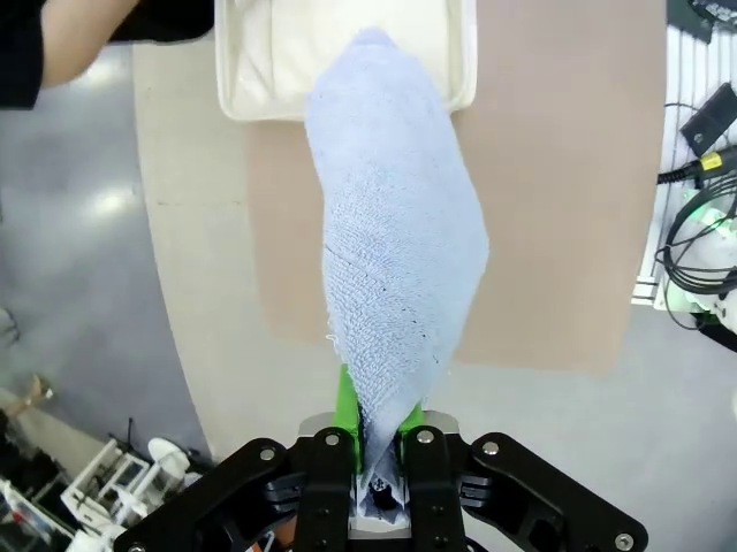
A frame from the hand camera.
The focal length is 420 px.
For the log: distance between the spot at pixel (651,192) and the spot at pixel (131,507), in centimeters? 283.1 centimeters
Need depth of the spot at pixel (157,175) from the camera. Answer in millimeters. 1645 millimeters
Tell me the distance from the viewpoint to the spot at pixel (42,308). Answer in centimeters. 232.0 centimeters
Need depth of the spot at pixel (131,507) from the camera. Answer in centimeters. 200.6 centimeters
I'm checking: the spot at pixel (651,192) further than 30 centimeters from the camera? Yes
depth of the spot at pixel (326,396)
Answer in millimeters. 1883 millimeters
